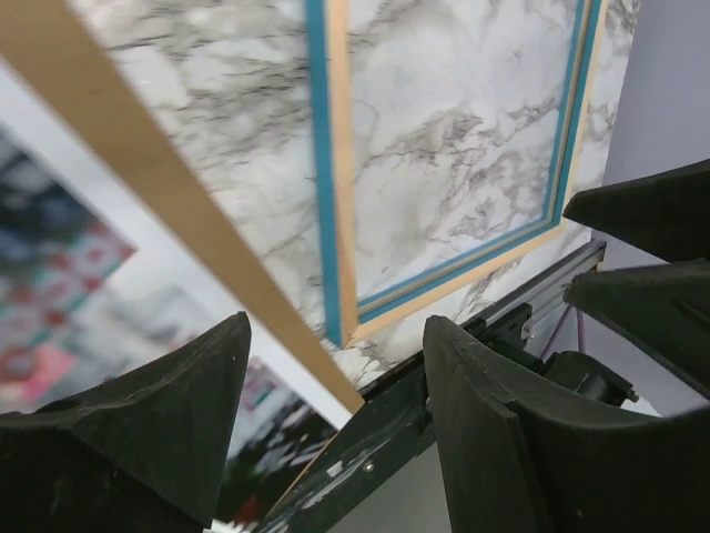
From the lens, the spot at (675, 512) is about 0.04 meters away.
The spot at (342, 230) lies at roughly 0.28 meters from the camera.
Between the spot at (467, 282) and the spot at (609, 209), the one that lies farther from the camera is the spot at (467, 282).
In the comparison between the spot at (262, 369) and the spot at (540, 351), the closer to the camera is the spot at (262, 369).
